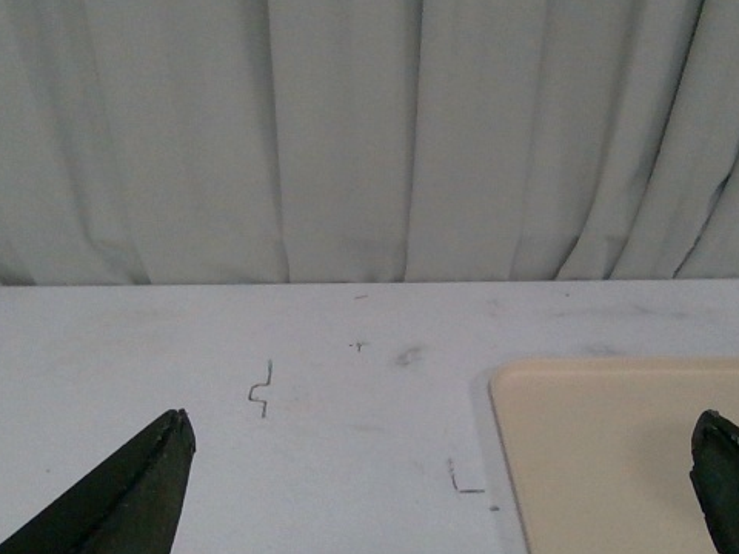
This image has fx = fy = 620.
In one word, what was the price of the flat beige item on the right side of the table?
Unknown
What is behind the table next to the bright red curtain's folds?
The curtain is grey, not red.
closer to camera: the spot at 541,222 or the spot at 313,470?
The spot at 313,470.
depth from camera for the spot at 535,203
About 0.583 metres.
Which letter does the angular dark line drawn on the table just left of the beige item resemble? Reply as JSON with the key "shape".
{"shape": "L"}
How much further away from here is the spot at 28,340 than the spot at 5,45?
About 0.081 metres.
Estimate the camera's range to the spot at 605,476.
About 0.413 metres.
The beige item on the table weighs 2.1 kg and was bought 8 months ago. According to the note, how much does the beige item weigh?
2.1 kg
